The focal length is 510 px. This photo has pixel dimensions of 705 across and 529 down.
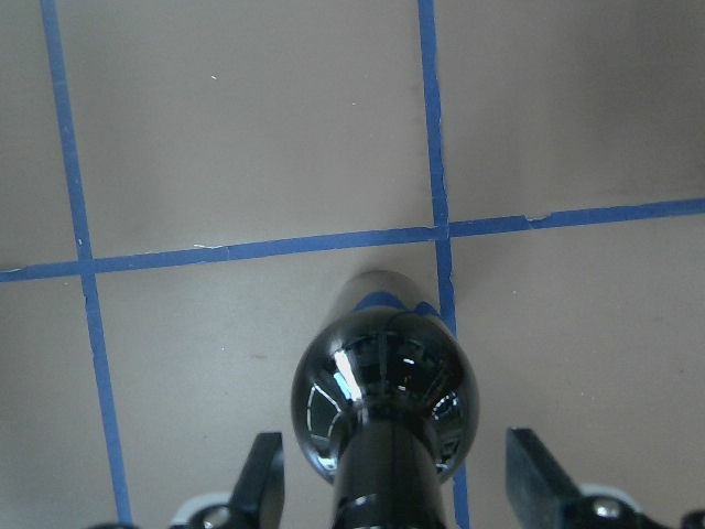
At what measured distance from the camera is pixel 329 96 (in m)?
0.329

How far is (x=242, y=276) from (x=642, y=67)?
0.290 m

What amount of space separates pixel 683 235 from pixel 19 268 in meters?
0.447

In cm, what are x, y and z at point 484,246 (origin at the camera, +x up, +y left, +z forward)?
(1.0, -8.2, 33.6)

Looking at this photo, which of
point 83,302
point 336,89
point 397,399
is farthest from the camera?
point 83,302

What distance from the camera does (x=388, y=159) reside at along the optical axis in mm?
332

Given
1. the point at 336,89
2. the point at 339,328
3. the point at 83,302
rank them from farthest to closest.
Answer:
1. the point at 83,302
2. the point at 336,89
3. the point at 339,328

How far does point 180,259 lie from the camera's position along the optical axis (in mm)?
345

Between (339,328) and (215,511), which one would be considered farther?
(339,328)

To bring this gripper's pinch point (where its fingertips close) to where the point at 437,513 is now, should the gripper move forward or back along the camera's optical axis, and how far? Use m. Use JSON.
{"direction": "back", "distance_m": 0.041}

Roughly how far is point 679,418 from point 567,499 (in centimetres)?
29.1

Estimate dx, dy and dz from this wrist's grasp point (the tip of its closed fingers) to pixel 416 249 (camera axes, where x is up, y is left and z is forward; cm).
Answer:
(6.8, -2.8, 17.8)

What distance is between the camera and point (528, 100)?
0.324 m

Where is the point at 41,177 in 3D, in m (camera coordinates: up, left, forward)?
(0.056, 0.215, 0.343)

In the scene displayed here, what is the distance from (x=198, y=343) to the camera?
35.1 centimetres

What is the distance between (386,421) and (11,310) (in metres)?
0.322

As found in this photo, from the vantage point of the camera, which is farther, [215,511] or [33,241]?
[33,241]

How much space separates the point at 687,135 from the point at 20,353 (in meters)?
0.473

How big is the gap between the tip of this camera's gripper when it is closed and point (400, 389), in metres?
0.020

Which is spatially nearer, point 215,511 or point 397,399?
point 215,511

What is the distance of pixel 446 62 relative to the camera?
32.4cm

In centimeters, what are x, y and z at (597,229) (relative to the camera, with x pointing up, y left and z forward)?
(2.0, -15.5, 33.2)

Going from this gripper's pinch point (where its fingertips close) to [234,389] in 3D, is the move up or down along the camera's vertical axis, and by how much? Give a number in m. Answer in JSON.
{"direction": "down", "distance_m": 0.029}

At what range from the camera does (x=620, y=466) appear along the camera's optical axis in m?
0.349

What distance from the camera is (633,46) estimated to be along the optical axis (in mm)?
318

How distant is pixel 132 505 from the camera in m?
0.366

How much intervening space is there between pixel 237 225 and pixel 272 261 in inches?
1.33
